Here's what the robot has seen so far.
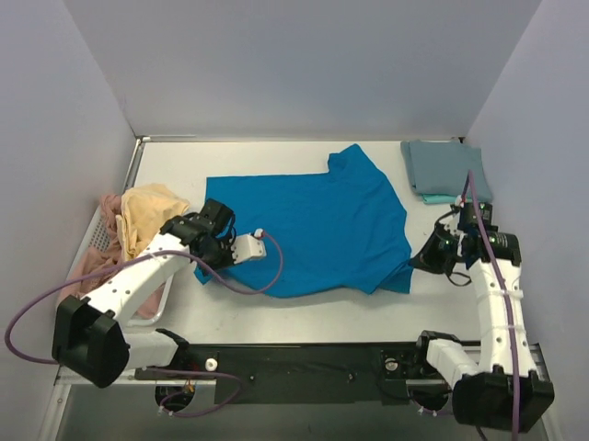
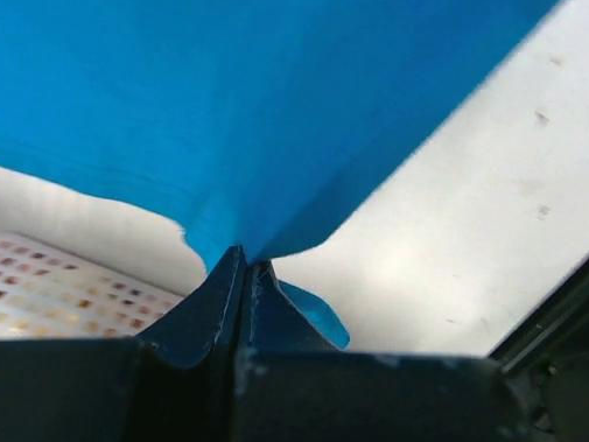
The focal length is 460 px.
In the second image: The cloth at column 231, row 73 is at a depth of 20 centimetres.
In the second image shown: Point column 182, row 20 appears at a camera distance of 19 centimetres.
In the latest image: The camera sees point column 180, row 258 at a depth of 28 centimetres.
